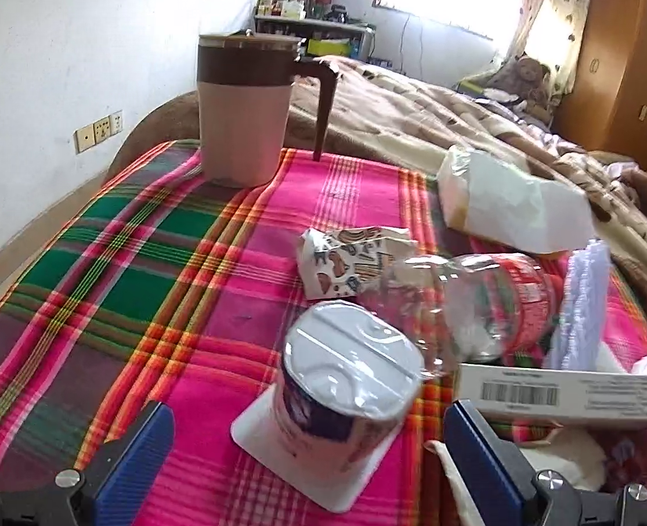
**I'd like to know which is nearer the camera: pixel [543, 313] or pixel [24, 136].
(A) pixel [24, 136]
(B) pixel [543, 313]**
B

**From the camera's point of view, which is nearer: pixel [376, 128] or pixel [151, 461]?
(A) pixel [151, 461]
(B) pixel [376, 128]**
A

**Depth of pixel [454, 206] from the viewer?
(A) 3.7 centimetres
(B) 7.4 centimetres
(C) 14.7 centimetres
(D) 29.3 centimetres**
D

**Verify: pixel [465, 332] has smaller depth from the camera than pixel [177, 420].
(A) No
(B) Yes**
A

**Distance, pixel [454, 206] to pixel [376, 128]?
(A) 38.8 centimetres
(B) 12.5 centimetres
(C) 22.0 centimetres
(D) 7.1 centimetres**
A

